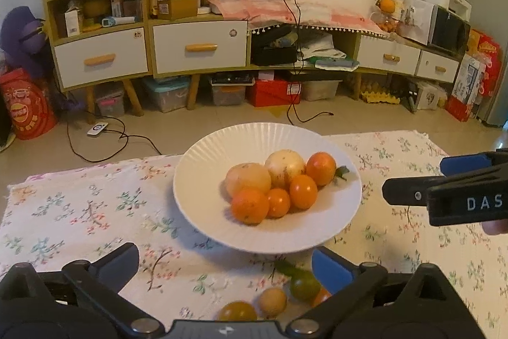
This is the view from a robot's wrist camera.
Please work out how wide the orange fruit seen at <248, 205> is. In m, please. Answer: About 0.038 meters.
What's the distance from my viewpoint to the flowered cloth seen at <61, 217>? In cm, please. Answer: Roughly 28.9 centimeters.
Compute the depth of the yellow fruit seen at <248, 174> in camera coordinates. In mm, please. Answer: 288 millimeters.
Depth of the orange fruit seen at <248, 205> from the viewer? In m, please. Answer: 0.257 meters from the camera.
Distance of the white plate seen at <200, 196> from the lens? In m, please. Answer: 0.295 meters from the camera.
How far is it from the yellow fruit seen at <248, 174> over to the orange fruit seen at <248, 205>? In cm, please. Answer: The distance is about 4.4 centimeters.
